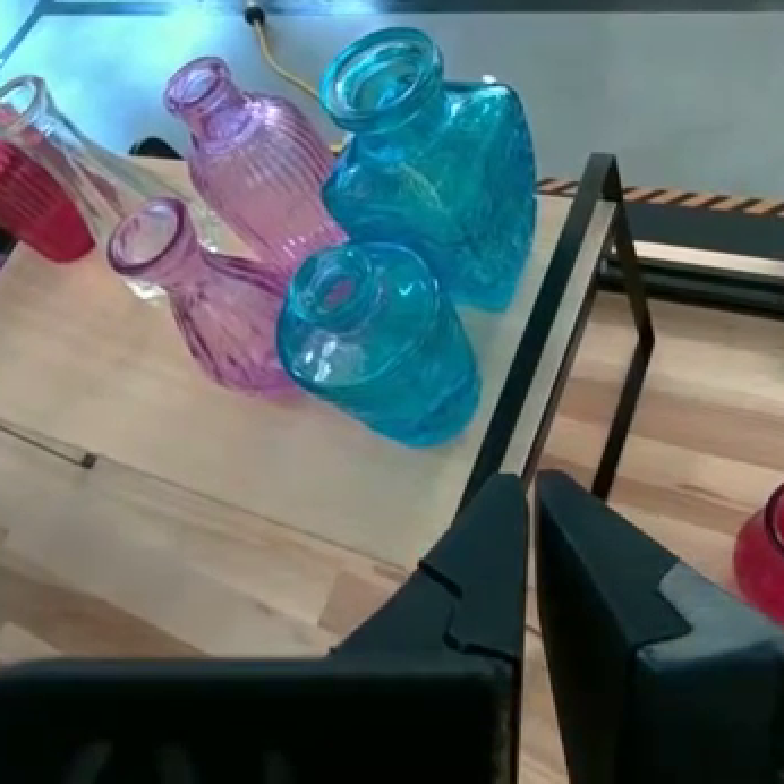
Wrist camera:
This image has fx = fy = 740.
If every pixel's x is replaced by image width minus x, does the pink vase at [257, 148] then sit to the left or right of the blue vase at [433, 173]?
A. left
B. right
B

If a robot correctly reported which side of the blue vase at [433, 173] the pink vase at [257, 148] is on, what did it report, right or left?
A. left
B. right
A

